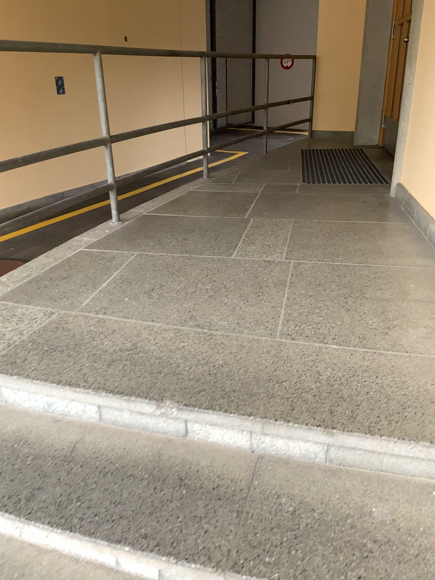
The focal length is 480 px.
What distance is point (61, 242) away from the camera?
2.47m

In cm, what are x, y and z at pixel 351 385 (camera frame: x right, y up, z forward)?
(38, -28, 135)

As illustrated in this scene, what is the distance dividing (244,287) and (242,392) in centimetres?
70

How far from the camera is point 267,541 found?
1065mm

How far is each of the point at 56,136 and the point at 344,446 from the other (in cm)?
188

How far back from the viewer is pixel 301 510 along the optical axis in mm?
1139

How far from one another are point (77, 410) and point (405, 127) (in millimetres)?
2678

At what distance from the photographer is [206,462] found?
1.28m

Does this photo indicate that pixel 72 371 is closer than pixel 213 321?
Yes

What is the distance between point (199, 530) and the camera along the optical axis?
3.59ft

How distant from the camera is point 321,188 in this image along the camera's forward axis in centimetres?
356

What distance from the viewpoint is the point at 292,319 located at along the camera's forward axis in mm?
1708

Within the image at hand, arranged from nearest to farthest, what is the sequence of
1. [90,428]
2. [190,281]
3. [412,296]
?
[90,428]
[412,296]
[190,281]

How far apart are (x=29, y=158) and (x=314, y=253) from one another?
4.48 ft

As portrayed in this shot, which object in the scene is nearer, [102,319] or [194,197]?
[102,319]

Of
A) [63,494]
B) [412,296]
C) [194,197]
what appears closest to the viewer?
[63,494]

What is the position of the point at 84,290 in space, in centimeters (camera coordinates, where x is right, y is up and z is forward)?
(-55, -3, 198)

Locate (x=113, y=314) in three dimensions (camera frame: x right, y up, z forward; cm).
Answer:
(-38, -12, 178)

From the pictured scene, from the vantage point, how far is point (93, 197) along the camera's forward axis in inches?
102

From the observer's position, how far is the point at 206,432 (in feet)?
4.41

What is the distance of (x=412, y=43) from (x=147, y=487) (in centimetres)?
296

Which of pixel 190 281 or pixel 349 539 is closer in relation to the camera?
pixel 349 539

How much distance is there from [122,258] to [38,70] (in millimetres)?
906
